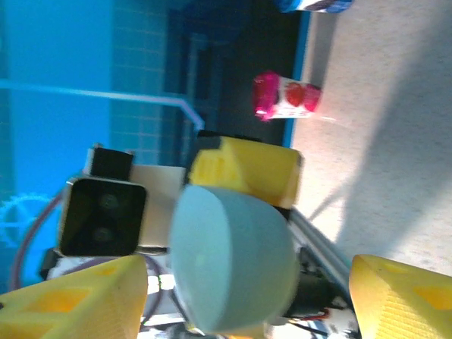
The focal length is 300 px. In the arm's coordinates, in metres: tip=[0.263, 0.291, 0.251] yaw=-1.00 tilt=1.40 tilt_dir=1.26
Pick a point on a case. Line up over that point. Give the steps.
Case: pixel (231, 259)
Where the gripper would land: (248, 270)
Gap right in the picture ~ 0.016 m, after correcting for the viewing angle (in raw pixels, the point is left of the landing spot)
Gap up in the picture ~ 0.002 m
Picture right, in the arm's axes = (cos(yaw), sin(yaw)) = (cos(-1.00), sin(-1.00)) = (0.540, -0.841)
Picture up, in the arm's axes = (-sin(yaw), cos(yaw)) = (0.841, 0.540)
Move = gap right * picture right + gap up * picture up = 0.016 * (0.540, -0.841) + 0.002 * (0.841, 0.540) = (0.010, -0.012) m
Target = tip + move = (0.263, 0.291) + (0.010, -0.012) = (0.273, 0.279) m
Distance to move = sqrt(0.010**2 + (-0.012)**2) = 0.016 m
Lined up already (within 0.02 m)? 0.016 < 0.02, so yes
